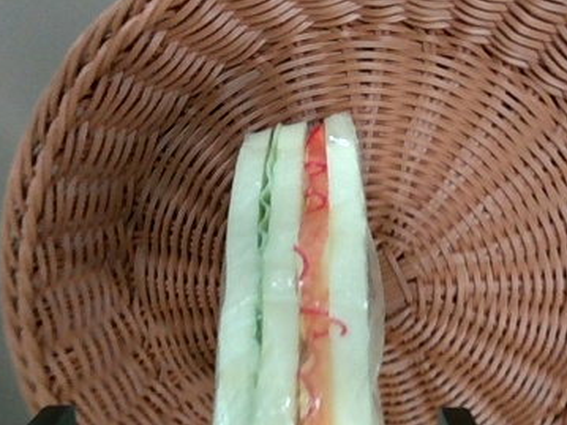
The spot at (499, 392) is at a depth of 278 millimeters.
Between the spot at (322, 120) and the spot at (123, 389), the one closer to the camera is the spot at (322, 120).
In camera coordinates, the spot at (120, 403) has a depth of 274 millimeters.
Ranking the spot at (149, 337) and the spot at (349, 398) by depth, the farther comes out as the spot at (149, 337).
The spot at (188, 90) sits 258 millimeters from the camera.
